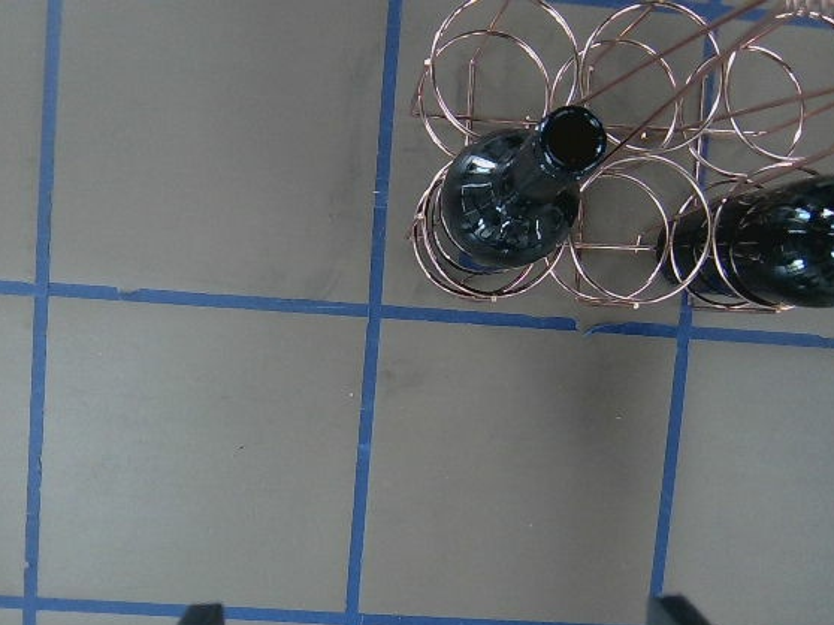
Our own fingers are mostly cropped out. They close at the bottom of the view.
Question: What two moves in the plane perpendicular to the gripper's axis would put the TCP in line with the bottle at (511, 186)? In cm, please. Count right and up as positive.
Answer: 4.9, 12.3

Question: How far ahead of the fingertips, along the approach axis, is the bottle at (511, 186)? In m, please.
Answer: 0.173

